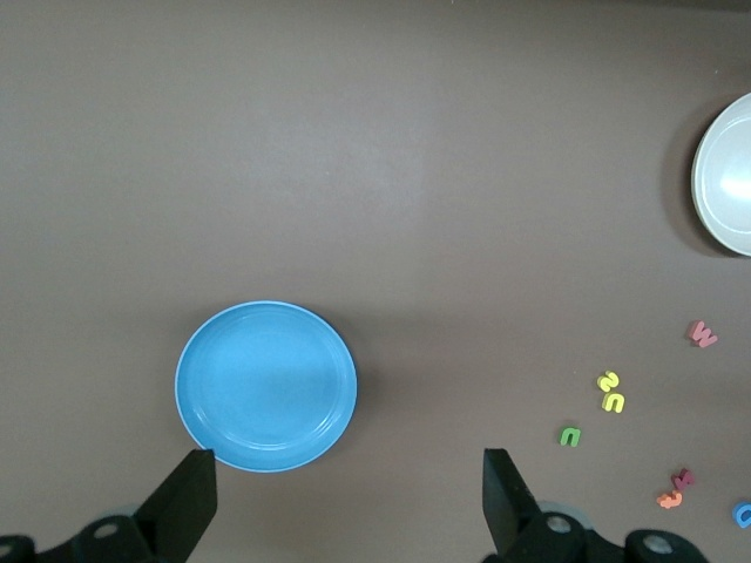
Input: 0.4 m: is the blue plate wider than that?
Output: no
